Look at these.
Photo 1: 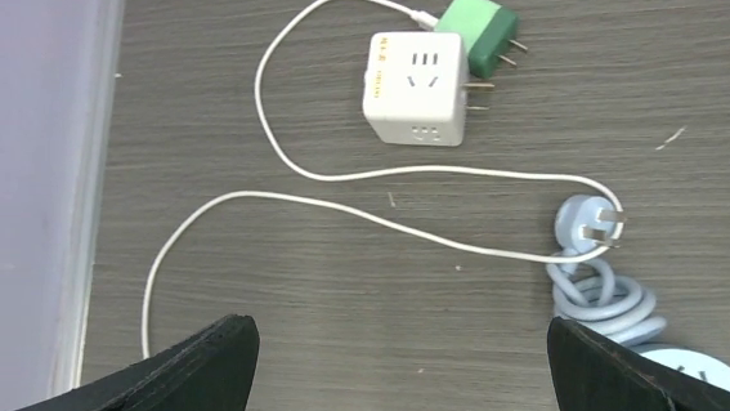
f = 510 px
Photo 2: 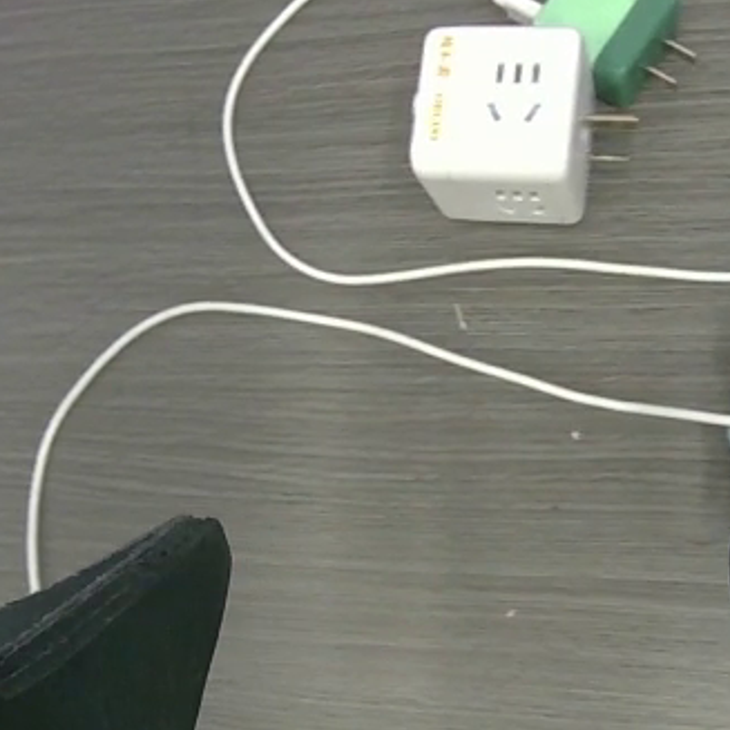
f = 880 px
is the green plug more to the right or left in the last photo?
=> Right.
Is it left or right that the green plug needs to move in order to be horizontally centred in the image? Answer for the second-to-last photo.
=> Left.
